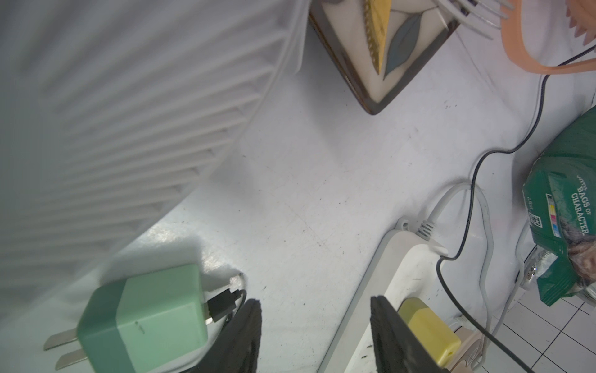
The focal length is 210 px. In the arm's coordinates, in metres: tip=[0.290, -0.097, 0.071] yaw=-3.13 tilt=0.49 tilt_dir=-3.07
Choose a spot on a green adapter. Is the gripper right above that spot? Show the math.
Green adapter: at (145, 315)
Spot straight below the gripper: (265, 234)
Gap right in the image ≈ -0.066 m
Gap up in the image ≈ -0.005 m
Image right, in the arm's axes = (cos(yaw), sin(yaw)) = (cos(-3.13), sin(-3.13)) = (-1.000, -0.012)
Image up, in the arm's axes = (-sin(yaw), cos(yaw)) = (0.012, -1.000)
Move = gap right · image right + gap up · image up = -0.066 · (-1.000, -0.012) + (-0.005) · (0.012, -1.000) = (0.066, 0.006) m
New position = tip + move = (0.290, -0.097) + (0.066, 0.006) = (0.356, -0.091) m
Length of the move = √(0.066² + 0.006²) = 0.066 m
Lined up (within 0.02 m)? 0.066 ≥ 0.02, so no
